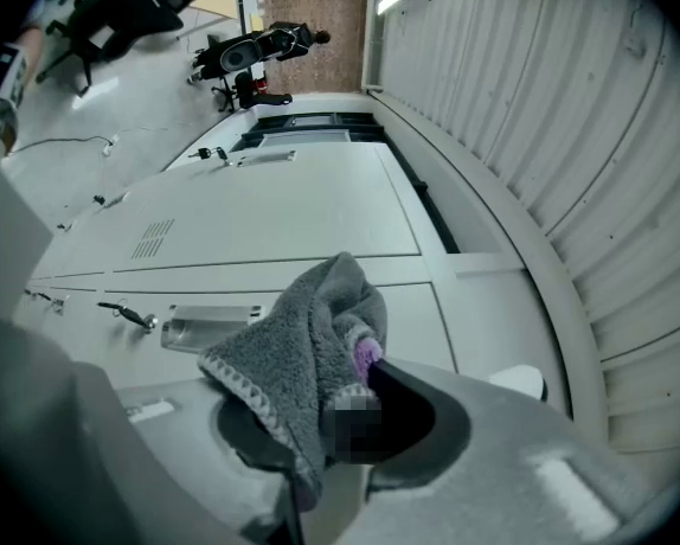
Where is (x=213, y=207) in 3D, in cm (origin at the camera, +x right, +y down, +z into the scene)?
(-17.2, -8.5, 20.6)

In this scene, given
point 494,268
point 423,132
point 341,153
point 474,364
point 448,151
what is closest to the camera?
point 474,364

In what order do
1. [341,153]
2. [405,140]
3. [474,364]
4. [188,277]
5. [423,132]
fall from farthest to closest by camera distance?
1. [405,140]
2. [423,132]
3. [341,153]
4. [188,277]
5. [474,364]

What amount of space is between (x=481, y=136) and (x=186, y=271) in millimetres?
1882

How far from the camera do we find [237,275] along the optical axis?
0.508 ft

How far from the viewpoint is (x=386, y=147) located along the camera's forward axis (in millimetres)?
304

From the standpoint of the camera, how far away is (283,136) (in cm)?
221.3

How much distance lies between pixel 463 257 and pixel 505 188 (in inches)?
30.26

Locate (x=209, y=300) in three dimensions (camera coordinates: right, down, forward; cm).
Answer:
(-11.8, 2.6, 14.2)

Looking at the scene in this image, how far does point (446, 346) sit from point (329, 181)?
0.23 meters

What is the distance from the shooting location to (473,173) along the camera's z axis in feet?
3.36

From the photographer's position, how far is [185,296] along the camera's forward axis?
143mm

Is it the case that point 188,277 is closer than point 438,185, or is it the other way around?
point 188,277

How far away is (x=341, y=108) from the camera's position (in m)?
2.67

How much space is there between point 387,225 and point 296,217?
4.01 inches

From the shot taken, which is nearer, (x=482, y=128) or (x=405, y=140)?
(x=482, y=128)

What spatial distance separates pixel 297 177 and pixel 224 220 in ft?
0.39

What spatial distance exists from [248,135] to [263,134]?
265 mm

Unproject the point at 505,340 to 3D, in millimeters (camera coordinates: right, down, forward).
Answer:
(633, 273, 518)

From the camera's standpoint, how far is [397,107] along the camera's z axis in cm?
208.6

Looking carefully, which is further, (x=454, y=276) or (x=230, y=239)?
(x=230, y=239)

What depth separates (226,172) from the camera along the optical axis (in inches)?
9.99

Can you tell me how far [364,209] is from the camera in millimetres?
200
